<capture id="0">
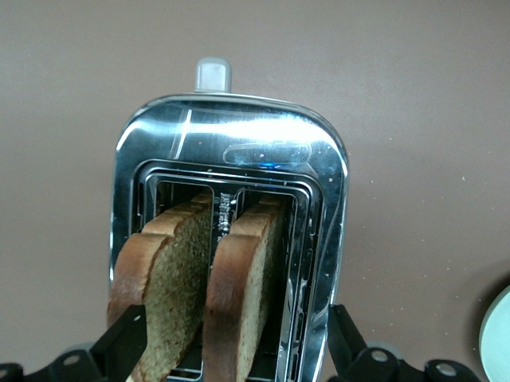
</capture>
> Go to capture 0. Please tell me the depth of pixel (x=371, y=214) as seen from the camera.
Roughly 0.372 metres.
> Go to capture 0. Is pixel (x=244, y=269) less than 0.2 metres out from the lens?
Yes.
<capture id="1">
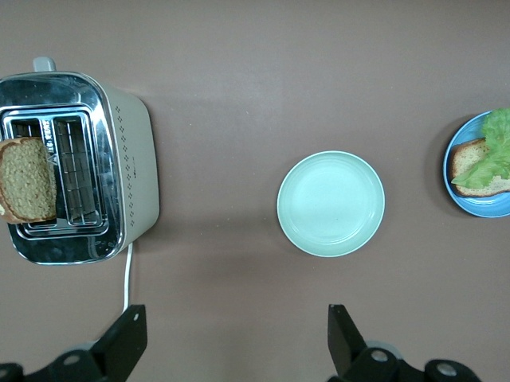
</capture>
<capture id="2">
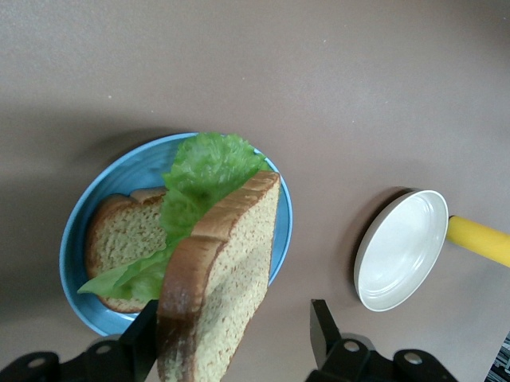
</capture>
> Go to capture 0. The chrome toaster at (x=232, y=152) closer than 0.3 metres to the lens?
Yes.
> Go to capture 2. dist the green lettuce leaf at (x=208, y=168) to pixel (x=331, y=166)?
roughly 0.168 metres
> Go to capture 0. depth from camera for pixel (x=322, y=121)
The camera is 0.184 metres from pixel (x=322, y=121).
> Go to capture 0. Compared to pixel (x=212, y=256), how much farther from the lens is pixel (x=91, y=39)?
0.161 metres.
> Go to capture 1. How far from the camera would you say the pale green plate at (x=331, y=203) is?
0.582 metres from the camera.
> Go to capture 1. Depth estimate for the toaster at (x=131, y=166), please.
About 0.439 metres.
